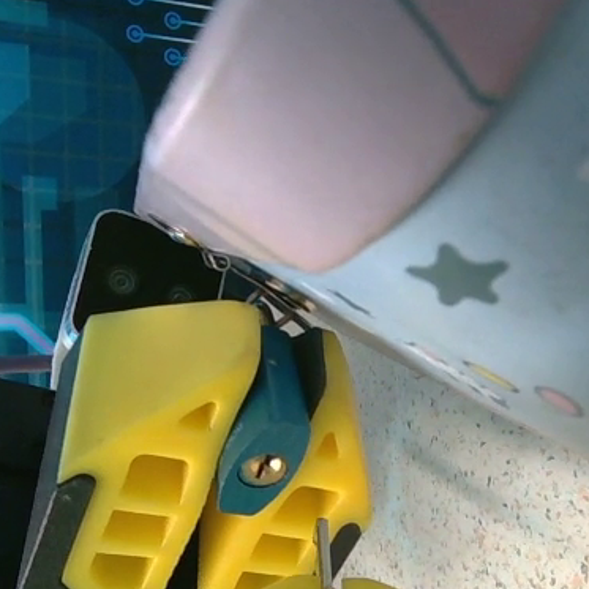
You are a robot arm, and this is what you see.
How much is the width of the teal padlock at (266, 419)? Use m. 0.012 m
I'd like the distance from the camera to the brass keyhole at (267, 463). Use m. 0.104 m
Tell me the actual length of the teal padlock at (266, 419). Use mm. 29 mm
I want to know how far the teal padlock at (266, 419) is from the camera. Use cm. 9.9 cm
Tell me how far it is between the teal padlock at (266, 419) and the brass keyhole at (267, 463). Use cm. 0.9 cm
